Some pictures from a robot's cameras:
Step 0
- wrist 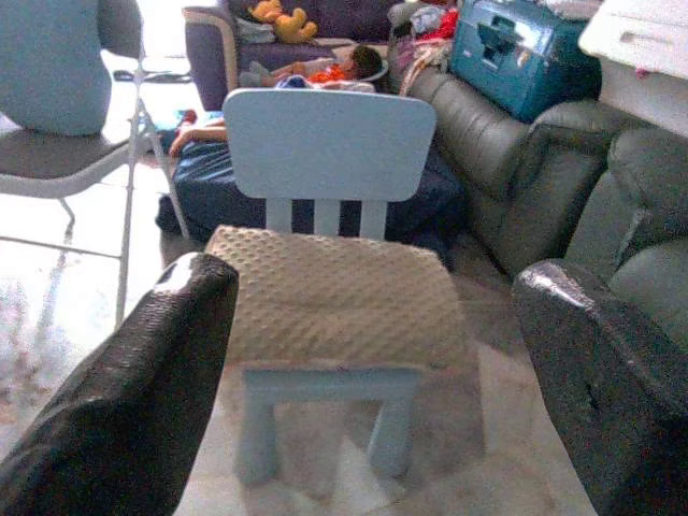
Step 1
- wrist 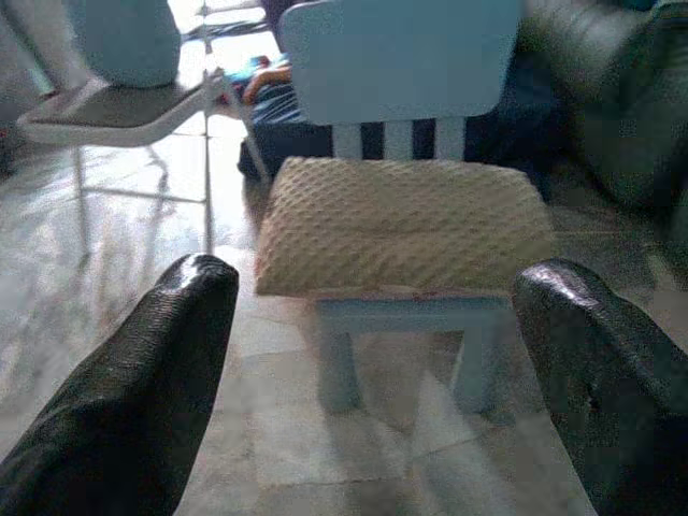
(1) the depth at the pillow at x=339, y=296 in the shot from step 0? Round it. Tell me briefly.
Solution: 67 centimetres.
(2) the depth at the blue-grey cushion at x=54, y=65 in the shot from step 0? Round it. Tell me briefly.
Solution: Close to 92 centimetres.
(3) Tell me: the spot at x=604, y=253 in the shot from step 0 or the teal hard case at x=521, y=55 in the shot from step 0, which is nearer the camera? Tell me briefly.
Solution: Looks like the spot at x=604, y=253 in the shot from step 0.
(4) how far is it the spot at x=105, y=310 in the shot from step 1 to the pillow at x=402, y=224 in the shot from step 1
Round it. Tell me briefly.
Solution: Somewhere around 84 centimetres.
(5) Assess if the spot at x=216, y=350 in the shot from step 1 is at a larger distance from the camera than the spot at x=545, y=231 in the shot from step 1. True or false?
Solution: false
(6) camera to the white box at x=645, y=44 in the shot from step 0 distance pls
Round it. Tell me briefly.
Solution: Somewhere near 87 centimetres.
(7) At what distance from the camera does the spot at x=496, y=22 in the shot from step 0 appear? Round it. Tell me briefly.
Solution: About 132 centimetres from the camera.
